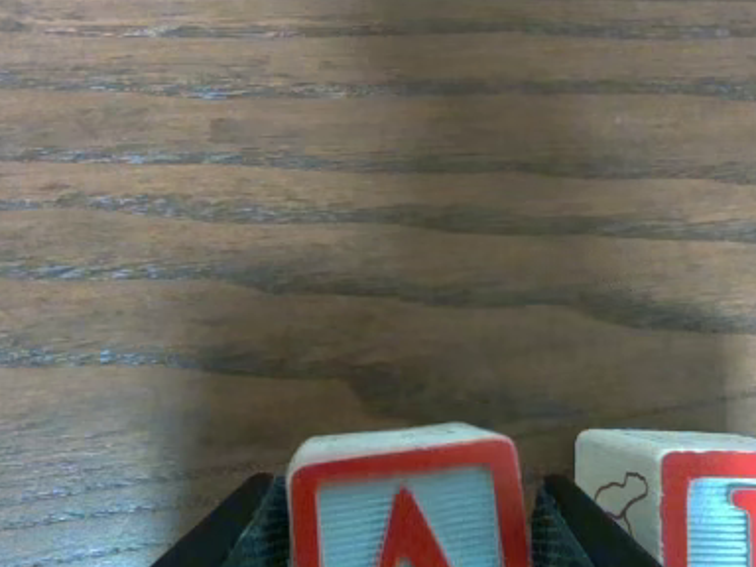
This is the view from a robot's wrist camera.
Need to align with the block at <406, 497>: what's my horizontal and vertical correction?
Answer:
right by 0.1 centimeters / up by 1.3 centimeters
